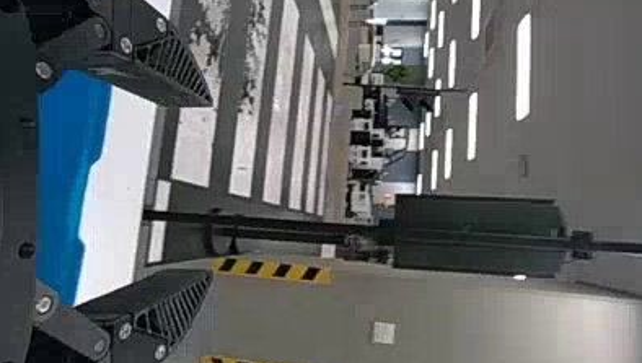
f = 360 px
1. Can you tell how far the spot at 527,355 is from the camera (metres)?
1.979 m.
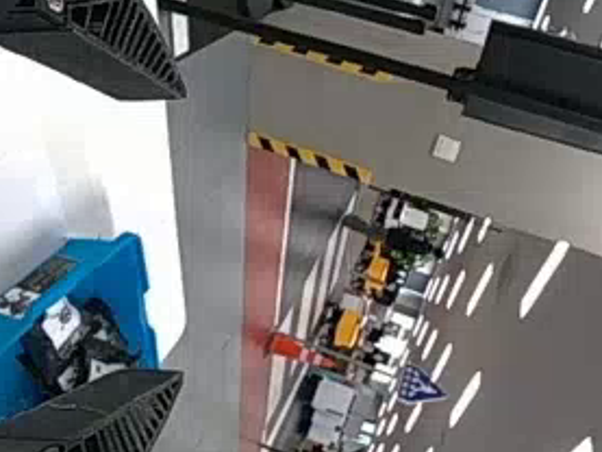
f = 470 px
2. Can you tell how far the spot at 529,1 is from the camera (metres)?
10.878 m.
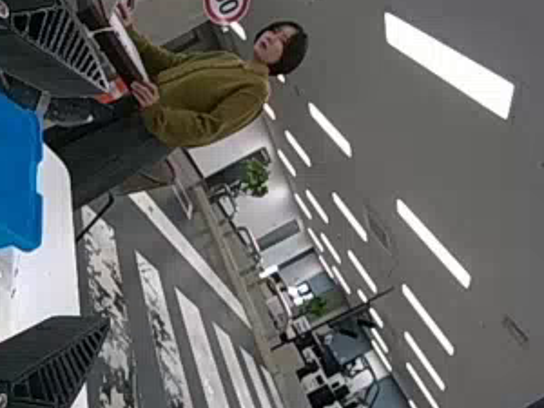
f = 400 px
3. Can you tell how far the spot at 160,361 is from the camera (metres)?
2.679 m.
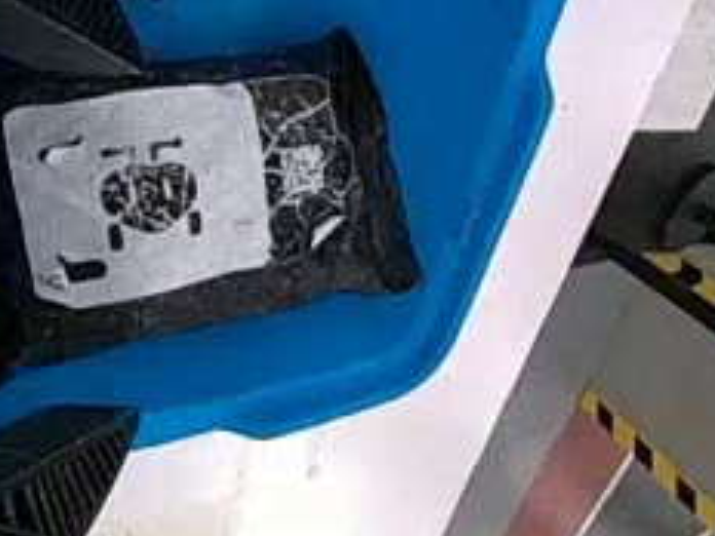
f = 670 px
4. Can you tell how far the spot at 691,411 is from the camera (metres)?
2.252 m.
